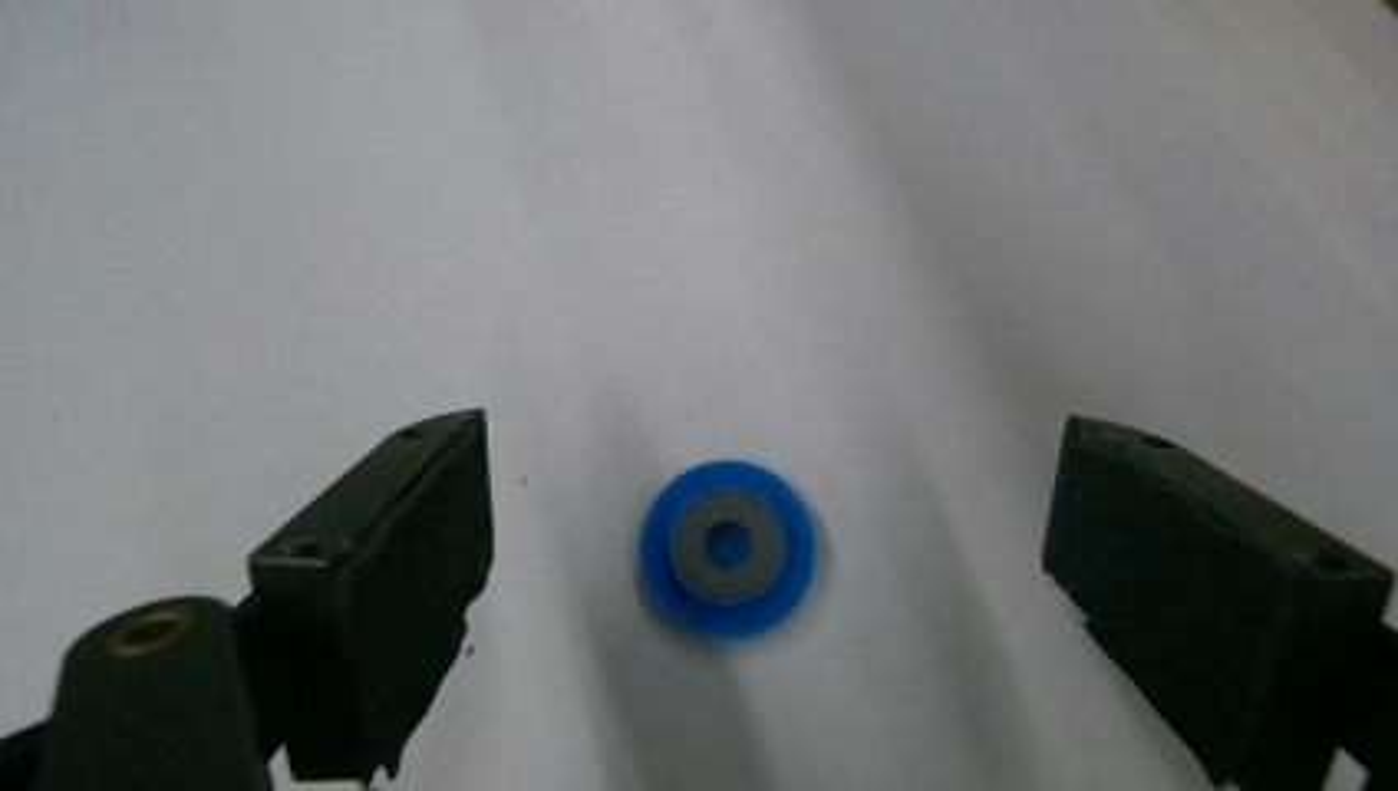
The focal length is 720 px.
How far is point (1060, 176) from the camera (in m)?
0.148
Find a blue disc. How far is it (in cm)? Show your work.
Pixel: (730, 525)
Opposite edges: (641, 550), (816, 550)
Size in the image = 816 − 641 = 175 px
True size ≈ 3.0 cm
Distance from the camera = focal length × true size / size in the image = 720 × 3.0 / 175 = 12.3 cm
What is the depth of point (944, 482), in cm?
12.8
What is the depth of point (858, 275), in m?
0.144
